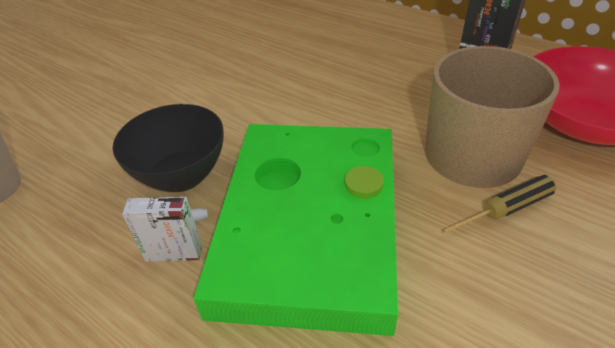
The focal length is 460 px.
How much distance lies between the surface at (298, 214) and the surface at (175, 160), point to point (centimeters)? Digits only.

16.9

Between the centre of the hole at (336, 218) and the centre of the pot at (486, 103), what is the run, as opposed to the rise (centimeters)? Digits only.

18.6

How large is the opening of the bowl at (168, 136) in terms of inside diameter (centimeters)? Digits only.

10.3

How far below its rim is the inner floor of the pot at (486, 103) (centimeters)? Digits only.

9.1

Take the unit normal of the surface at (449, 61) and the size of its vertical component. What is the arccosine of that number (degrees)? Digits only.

88

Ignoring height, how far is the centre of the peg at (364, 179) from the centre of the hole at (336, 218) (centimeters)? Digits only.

4.7

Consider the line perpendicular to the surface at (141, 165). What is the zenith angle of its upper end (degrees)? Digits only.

55

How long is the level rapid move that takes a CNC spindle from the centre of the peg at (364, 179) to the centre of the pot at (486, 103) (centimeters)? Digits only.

14.2

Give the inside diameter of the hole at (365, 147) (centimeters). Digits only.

2.8

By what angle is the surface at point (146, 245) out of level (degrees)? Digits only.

90

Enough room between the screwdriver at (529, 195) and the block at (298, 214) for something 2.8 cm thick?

yes

